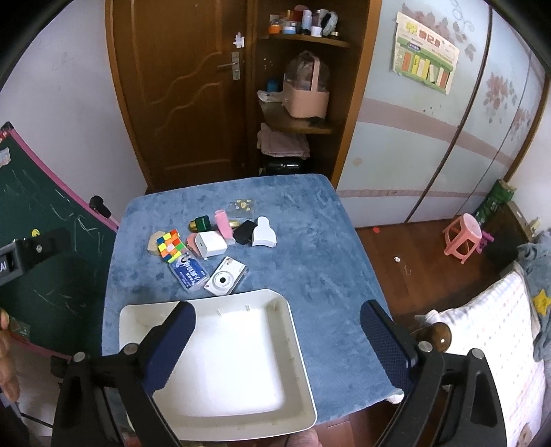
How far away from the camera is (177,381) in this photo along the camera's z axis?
0.310m

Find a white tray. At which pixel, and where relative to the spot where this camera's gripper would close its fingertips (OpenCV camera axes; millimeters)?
(280, 332), offset (2, 136, 254)

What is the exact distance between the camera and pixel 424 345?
0.067m

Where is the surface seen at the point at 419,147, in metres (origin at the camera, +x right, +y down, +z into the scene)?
(0.760, -0.516, 0.875)

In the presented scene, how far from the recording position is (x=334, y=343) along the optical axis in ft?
1.233

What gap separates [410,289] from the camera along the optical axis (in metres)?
1.179

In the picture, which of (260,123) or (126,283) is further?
(260,123)

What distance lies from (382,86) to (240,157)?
1.122 meters

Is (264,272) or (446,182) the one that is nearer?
(264,272)

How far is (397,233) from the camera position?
1.430 m

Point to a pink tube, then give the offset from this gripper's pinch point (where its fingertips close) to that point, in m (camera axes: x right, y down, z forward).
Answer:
[223, 222], offset (-0.117, -0.079, 0.308)

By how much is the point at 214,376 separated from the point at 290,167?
3.578ft

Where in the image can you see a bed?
(496, 336)

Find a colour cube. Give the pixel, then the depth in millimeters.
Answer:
(168,245), 423 millimeters

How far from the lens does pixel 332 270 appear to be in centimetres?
46.9

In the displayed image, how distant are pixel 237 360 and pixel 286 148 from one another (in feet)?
3.481

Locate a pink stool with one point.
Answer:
(463, 237)

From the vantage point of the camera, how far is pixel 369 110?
69.5 centimetres

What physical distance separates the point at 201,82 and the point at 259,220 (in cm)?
108.9

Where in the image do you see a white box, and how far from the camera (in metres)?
[211, 243], 0.446 metres

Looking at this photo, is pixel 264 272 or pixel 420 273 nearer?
pixel 264 272

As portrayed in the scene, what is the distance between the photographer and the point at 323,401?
12.14 inches

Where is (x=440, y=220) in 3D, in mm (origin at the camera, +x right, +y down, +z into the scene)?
(1520, -207, 1564)
